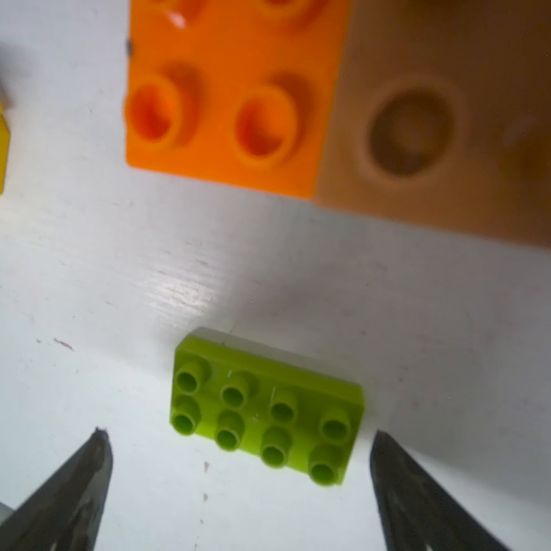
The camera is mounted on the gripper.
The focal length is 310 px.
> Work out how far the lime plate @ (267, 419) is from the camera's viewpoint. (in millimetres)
101 mm
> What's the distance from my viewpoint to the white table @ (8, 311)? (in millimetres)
138 mm
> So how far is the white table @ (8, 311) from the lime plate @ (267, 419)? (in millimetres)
121 mm
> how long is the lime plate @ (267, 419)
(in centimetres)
6.1 cm
